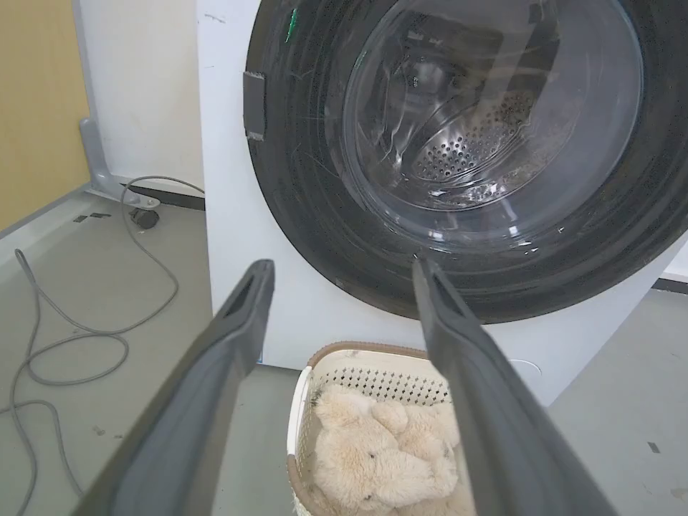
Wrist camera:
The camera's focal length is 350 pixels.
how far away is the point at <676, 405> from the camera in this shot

roughly 28.0 in

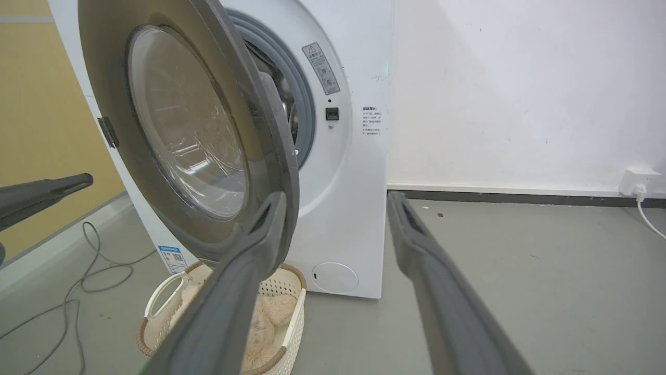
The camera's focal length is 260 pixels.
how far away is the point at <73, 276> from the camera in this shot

roughly 31.5 in

